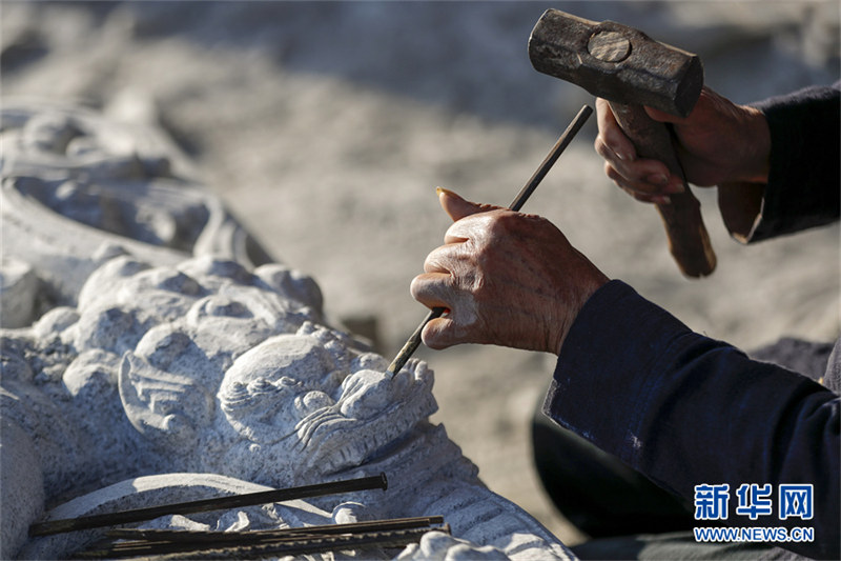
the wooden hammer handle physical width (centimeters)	2.5
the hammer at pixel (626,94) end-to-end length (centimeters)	17.5
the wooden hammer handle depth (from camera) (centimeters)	89.8
